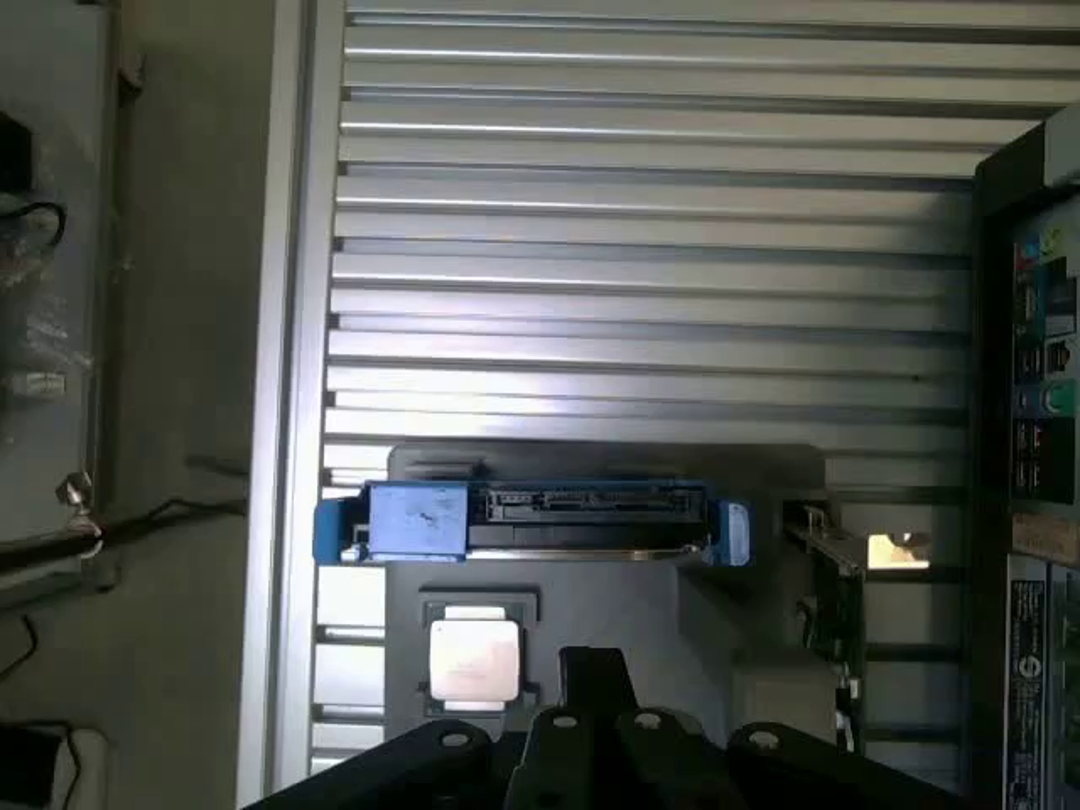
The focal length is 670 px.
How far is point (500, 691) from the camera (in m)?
0.311
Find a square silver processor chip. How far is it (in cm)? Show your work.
Position in the image: (475, 657)
Opposite edges: (429, 661), (520, 661)
Size in the image = 520 - 429 = 91 px
Actual size: about 4.3 cm
Distance from the camera = focal length * actual size / size in the image = 670 * 4.3 / 91 = 31.7 cm
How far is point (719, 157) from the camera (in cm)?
34.3
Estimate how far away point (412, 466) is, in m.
0.333
